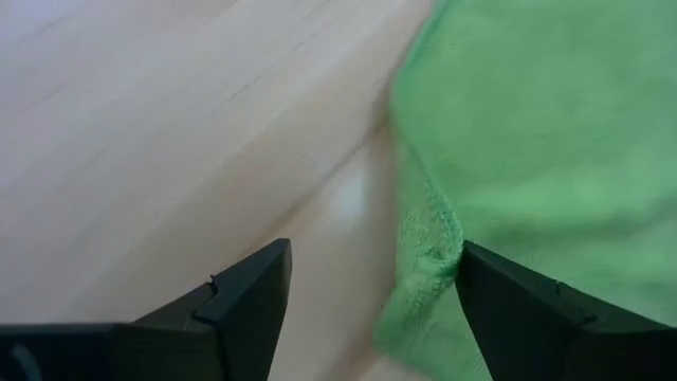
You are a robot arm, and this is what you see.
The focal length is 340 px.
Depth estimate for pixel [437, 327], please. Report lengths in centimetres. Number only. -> 14.7
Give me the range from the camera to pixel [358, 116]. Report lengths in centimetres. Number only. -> 14.4
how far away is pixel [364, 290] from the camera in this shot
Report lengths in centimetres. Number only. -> 14.4
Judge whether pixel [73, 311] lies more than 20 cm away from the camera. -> Nope
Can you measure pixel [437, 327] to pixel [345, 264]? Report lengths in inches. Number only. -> 1.9
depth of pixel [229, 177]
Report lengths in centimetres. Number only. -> 13.3
